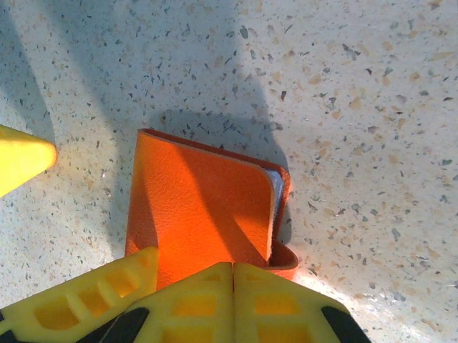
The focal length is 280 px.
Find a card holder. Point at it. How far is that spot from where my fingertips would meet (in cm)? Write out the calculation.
Where the fingertips would meet: at (234, 278), depth ≈ 9.3 cm
Card holder: at (200, 207), depth ≈ 10.9 cm
Ahead = object depth - fingertip depth = 10.9 - 9.3 = 1.6 cm
Right of the fingertips ≈ -1.3 cm
Down from the fingertips ≈ -2.2 cm
Straight-line distance = √(ahead² + right² + down²) = √(1.6² + (-1.3)² + (-2.2)²) = 3.0 cm
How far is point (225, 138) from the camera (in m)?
0.118
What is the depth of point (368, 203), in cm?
9.7
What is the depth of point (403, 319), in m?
0.097
